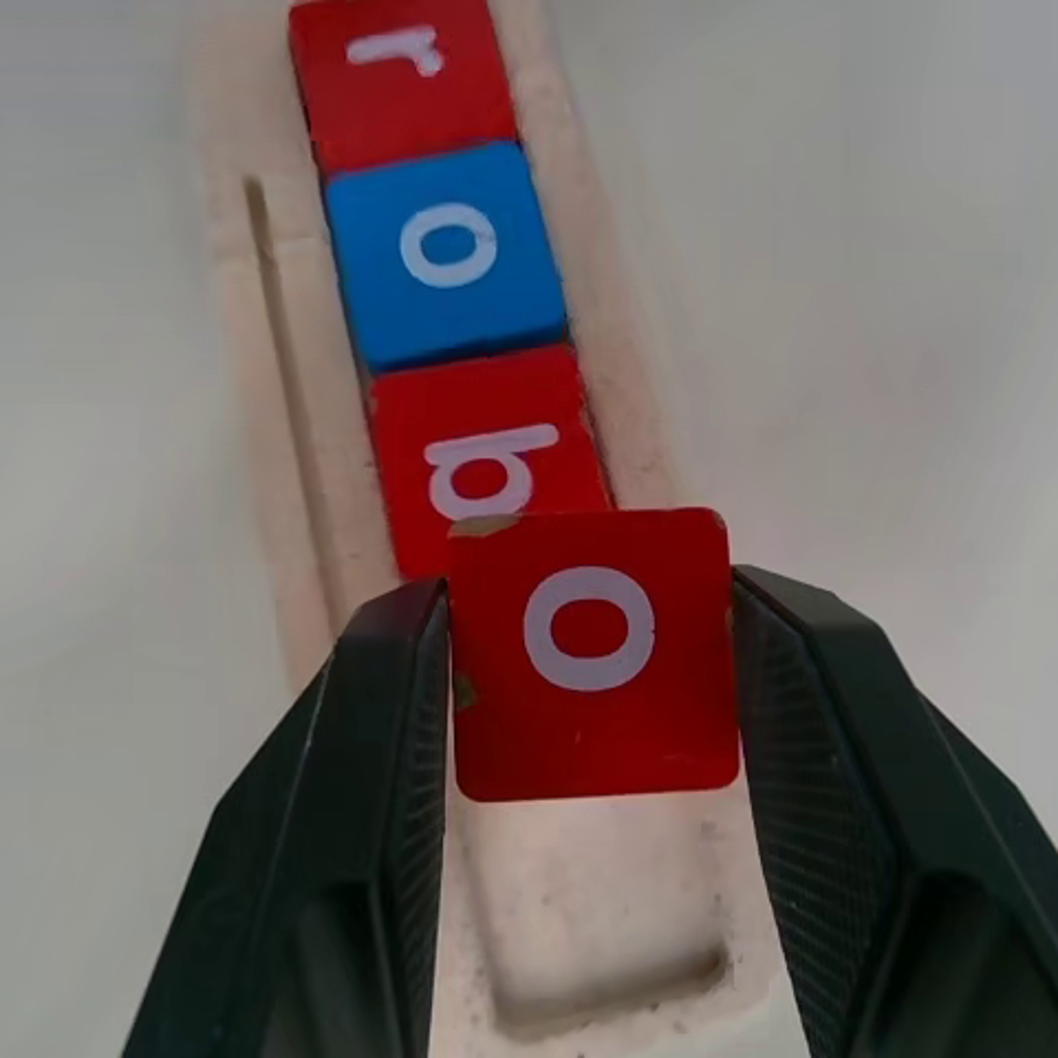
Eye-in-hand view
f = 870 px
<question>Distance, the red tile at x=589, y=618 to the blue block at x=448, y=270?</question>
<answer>5.6 cm</answer>
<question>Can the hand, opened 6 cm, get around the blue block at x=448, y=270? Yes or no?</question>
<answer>Yes</answer>
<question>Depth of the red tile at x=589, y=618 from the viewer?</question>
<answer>9.5 cm</answer>
